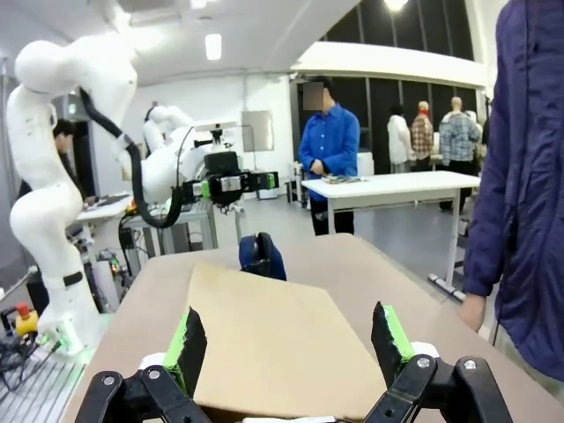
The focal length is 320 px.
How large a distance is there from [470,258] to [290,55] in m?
4.909

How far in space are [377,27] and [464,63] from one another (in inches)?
85.62

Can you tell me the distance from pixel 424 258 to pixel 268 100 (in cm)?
413.6

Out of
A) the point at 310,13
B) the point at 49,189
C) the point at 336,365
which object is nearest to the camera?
the point at 336,365

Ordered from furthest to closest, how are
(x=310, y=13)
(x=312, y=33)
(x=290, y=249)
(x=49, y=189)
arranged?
(x=312, y=33) > (x=310, y=13) > (x=290, y=249) > (x=49, y=189)

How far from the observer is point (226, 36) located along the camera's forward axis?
3554mm

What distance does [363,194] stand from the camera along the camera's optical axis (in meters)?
1.620

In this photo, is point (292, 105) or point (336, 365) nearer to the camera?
point (336, 365)

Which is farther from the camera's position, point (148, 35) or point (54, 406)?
point (148, 35)

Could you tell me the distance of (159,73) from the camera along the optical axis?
4.754 m

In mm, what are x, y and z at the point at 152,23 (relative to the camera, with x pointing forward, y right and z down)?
(2661, -1321, -2000)

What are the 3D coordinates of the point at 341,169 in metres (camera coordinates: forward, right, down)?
(2.178, 0.410, -0.342)

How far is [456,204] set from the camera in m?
1.859

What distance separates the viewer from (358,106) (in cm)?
579.2

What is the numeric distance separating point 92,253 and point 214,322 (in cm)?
213.0

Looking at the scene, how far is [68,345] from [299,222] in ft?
12.012

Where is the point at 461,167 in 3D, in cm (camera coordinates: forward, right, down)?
(383.0, 241.8, -69.2)

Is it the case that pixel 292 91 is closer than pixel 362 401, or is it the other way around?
pixel 362 401

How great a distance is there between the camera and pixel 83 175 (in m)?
4.969

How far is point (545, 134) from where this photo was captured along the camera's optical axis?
1.027 ft

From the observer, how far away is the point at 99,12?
2149mm

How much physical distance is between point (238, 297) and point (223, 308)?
42mm

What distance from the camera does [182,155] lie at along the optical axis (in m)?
0.576
